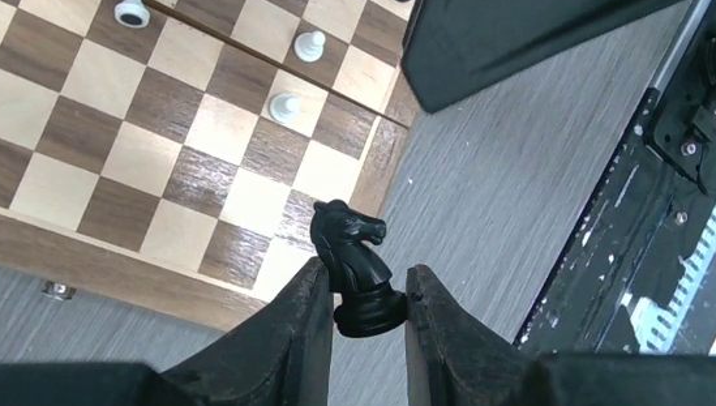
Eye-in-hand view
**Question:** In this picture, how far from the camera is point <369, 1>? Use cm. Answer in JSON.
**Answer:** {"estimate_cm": 32.6}

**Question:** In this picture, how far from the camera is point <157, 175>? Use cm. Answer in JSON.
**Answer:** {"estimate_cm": 29.0}

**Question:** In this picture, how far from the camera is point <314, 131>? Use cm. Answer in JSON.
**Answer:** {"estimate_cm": 31.7}

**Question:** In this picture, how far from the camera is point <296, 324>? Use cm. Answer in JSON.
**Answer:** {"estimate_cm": 9.5}

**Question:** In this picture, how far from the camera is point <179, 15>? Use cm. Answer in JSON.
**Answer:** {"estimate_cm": 29.3}

